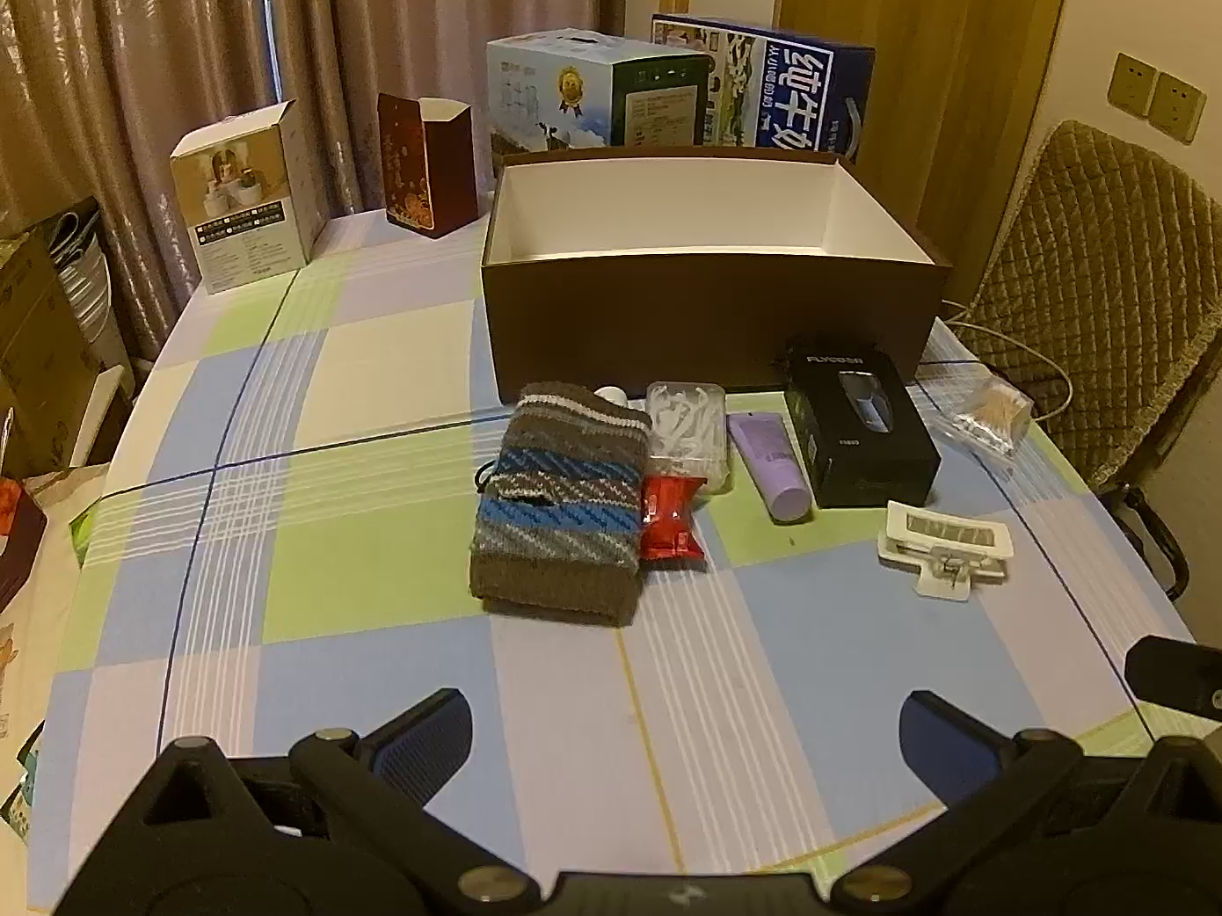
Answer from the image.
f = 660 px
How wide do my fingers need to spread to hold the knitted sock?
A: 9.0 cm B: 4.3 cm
A
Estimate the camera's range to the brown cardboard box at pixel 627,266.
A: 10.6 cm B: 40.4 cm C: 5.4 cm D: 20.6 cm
B
